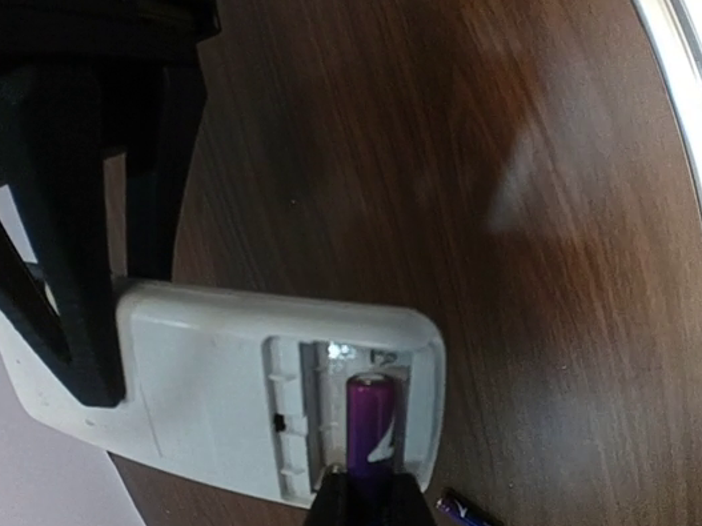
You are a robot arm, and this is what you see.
(1) Is it the surface at x=452, y=196 or the surface at x=698, y=316 that's closer to the camera?
Options: the surface at x=698, y=316 | the surface at x=452, y=196
Solution: the surface at x=698, y=316
(2) Is it the surface at x=27, y=516 or the surface at x=654, y=468 that's closer to the camera?
Options: the surface at x=27, y=516 | the surface at x=654, y=468
Solution: the surface at x=654, y=468
(3) Is it the surface at x=514, y=16 or the surface at x=17, y=525 that's closer to the camera?
Options: the surface at x=514, y=16 | the surface at x=17, y=525
Solution: the surface at x=514, y=16
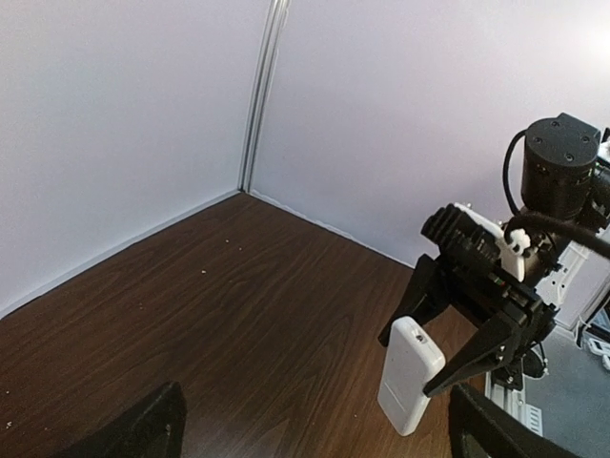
(4) Is it the surface at x=431, y=352 or the surface at x=268, y=266 that's closer to the camera?
Options: the surface at x=431, y=352 | the surface at x=268, y=266
Solution: the surface at x=431, y=352
(5) Is it the surface at x=526, y=405 or the surface at x=95, y=249 that's closer to the camera?
Options: the surface at x=95, y=249 | the surface at x=526, y=405
Solution: the surface at x=526, y=405
